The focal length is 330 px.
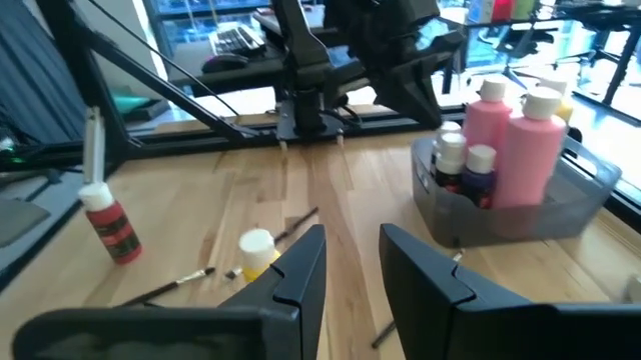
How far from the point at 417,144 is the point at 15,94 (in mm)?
2791

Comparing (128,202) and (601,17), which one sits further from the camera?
(601,17)

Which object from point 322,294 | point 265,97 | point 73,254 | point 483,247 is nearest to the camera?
point 322,294

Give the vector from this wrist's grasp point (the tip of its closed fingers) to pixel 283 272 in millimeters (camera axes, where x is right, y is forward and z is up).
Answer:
(-20, -39, -1)

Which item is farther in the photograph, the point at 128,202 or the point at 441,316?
the point at 128,202

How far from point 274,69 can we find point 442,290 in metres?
0.899

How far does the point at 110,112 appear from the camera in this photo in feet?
1.850

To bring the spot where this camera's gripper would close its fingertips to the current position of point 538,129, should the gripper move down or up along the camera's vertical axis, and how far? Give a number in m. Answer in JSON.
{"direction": "up", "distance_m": 0.066}

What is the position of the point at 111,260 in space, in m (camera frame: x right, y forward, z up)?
(-0.261, 0.389, -0.097)

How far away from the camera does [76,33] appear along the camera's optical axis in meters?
0.494

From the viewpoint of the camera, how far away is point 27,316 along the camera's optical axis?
1.082ft

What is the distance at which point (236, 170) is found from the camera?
0.555 meters

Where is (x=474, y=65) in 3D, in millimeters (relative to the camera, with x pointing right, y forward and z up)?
(1447, 3182, 1134)

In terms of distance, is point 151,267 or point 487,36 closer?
point 151,267

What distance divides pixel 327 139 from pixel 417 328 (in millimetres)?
553

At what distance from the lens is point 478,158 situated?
34.1 centimetres

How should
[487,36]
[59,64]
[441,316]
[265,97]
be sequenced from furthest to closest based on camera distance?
[487,36] > [59,64] > [265,97] > [441,316]

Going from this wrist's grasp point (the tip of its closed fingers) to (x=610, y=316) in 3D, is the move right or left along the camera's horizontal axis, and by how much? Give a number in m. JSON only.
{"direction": "right", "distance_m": 0.020}

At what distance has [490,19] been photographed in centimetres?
194.5

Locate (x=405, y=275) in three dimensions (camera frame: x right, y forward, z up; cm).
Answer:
(1.9, 8.1, -2.4)

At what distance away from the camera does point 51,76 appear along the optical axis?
7.955ft

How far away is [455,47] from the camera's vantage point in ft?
1.245

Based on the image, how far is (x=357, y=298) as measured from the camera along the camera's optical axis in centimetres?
32.2

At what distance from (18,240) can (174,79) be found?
501mm

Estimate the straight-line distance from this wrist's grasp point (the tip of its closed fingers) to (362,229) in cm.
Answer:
30.3

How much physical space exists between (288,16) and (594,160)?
47.6 cm

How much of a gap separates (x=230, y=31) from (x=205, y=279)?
1.114m
